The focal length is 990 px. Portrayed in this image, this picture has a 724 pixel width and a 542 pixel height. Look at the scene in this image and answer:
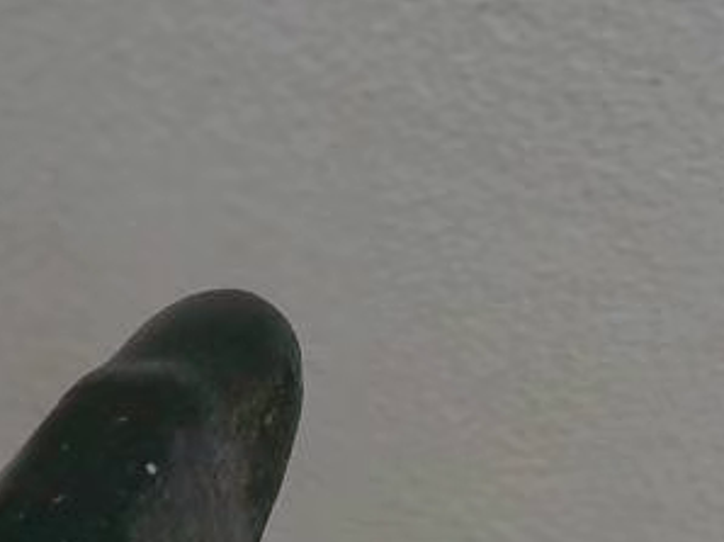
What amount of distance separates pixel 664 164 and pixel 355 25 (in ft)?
0.19

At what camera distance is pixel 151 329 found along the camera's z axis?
0.10m

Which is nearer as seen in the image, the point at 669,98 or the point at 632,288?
the point at 669,98

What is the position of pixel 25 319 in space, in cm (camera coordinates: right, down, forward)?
(-6.8, 1.0, 21.9)

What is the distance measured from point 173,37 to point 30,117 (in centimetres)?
3.3

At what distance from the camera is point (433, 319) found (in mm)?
198

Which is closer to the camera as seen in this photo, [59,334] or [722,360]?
[722,360]

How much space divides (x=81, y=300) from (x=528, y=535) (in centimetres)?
11.4

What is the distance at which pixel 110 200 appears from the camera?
0.20m

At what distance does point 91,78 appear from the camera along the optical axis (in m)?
0.18

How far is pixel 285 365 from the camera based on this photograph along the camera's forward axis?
0.328 ft

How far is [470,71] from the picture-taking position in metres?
0.16

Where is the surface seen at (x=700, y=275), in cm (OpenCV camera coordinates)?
(6.3, 0.1, 17.8)

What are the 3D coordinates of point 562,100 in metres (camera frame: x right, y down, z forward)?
(0.033, -0.028, 0.162)

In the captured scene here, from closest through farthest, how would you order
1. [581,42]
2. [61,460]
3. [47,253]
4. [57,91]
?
[61,460]
[581,42]
[57,91]
[47,253]

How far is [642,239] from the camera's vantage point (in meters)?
0.18

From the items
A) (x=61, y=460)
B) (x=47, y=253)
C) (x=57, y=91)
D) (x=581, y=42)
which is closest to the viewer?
(x=61, y=460)

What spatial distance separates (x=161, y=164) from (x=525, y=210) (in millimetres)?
66

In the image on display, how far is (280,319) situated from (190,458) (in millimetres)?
30

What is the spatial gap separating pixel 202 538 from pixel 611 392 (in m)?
0.14

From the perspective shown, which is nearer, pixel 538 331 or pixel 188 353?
pixel 188 353

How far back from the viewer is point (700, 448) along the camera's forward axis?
0.21 m

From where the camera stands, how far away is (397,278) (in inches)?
7.62
